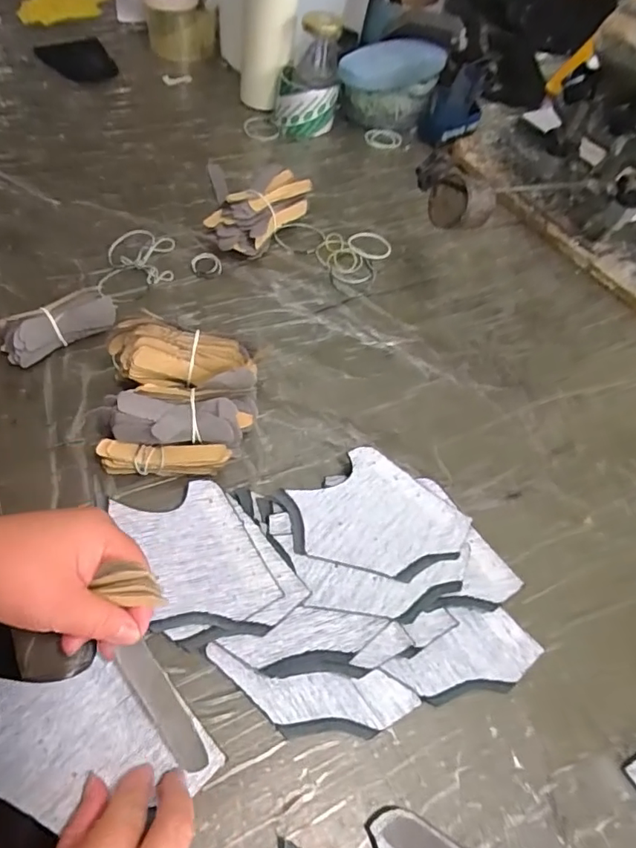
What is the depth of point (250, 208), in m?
0.545
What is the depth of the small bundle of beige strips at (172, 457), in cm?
40.8
